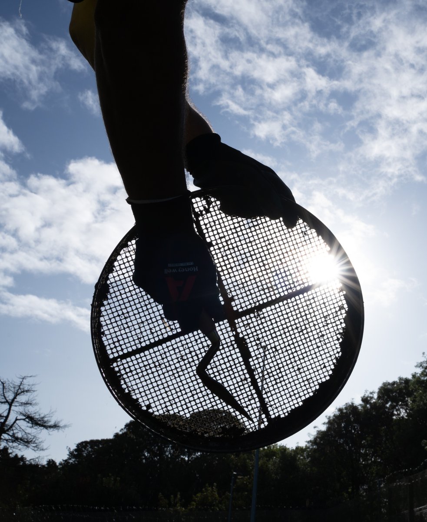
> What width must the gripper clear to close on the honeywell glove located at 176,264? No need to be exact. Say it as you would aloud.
Eleven centimetres
